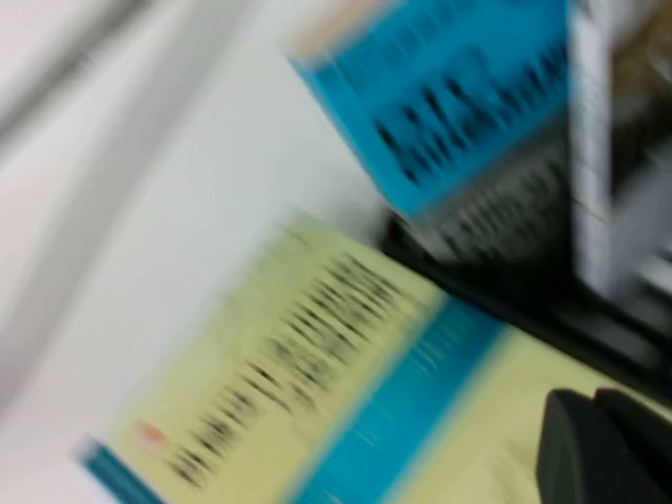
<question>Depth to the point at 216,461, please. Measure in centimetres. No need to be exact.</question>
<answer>33</answer>
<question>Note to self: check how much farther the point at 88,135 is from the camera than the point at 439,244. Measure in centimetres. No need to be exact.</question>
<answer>25</answer>
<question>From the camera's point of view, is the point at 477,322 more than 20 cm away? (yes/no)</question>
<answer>yes</answer>
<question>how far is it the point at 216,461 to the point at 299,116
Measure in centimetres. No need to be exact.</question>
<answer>31</answer>
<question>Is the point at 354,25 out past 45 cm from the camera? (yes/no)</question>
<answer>no</answer>
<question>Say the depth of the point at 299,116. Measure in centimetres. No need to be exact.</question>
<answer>54</answer>
